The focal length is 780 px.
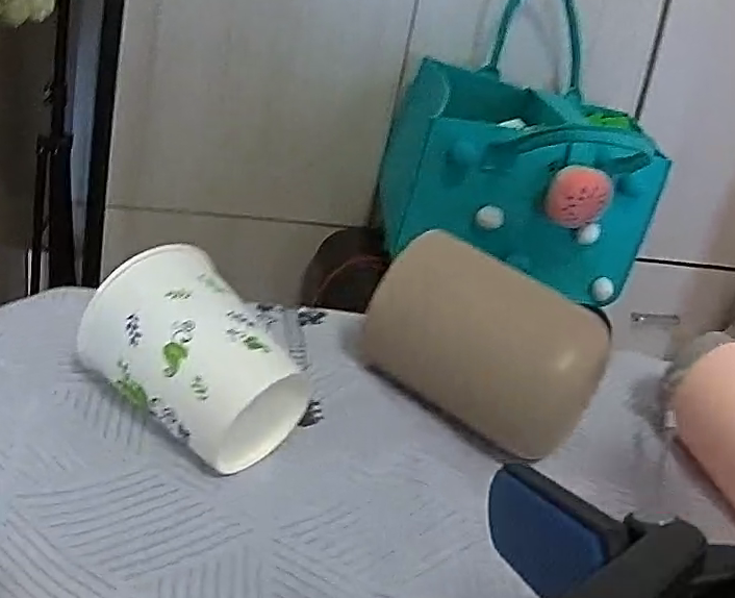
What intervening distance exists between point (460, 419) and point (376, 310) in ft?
0.21

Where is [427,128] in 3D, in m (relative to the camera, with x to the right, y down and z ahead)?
(0.061, -0.166, 0.754)

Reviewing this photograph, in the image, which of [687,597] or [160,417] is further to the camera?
[160,417]

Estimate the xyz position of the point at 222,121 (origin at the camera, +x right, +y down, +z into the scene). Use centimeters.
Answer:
(-16.6, -20.7, 87.9)

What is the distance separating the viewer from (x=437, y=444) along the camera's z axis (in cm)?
35.8

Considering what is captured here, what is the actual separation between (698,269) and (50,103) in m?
1.04

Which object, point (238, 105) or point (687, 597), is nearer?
point (687, 597)

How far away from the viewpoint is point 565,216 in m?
0.79

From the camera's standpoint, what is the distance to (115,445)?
0.30 m

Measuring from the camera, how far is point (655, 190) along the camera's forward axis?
821mm

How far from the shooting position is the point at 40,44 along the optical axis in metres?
1.00

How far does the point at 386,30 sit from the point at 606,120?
282 millimetres

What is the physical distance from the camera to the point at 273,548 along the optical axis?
0.916 ft

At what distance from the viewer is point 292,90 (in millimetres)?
882

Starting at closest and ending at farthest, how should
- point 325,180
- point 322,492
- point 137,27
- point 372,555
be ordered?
point 372,555, point 322,492, point 137,27, point 325,180

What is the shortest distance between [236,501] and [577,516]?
0.20 meters

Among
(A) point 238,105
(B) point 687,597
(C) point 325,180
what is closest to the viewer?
(B) point 687,597

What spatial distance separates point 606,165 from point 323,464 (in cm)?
57.2

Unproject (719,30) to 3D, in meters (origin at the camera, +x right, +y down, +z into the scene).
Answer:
(0.515, -0.370, 0.981)

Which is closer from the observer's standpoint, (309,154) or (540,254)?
(540,254)

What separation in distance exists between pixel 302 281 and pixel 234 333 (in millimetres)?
706

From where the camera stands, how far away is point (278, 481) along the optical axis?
31.1 cm

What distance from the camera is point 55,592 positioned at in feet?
0.76
